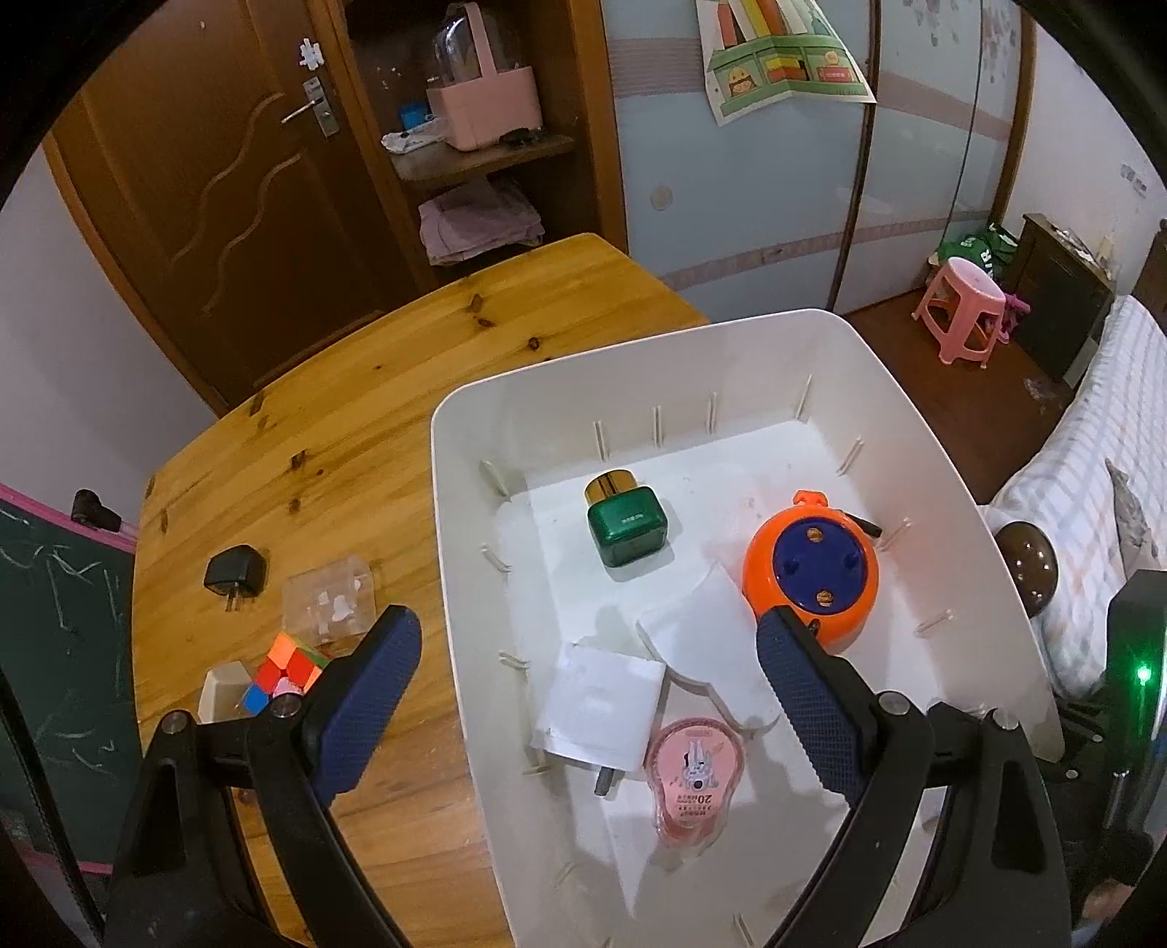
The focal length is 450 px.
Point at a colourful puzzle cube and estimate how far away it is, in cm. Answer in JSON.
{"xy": [295, 669], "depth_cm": 19.3}
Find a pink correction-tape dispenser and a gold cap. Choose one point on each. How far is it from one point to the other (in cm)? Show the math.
Pink correction-tape dispenser: at (696, 779), depth ≈ 17.7 cm
Gold cap: at (610, 485), depth ≈ 24.9 cm
Difference in the image plane ≈ 14.7 cm
Depth difference = 24.9 − 17.7 = 7.2 cm
Total distance = √(difference in the image plane² + depth difference²) = √(14.7² + 7.2²) = 16.4 cm
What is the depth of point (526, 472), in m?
0.289
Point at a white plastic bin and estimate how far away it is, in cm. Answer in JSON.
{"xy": [467, 454], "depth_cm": 25.0}
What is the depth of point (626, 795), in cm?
19.1
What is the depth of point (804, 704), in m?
0.083
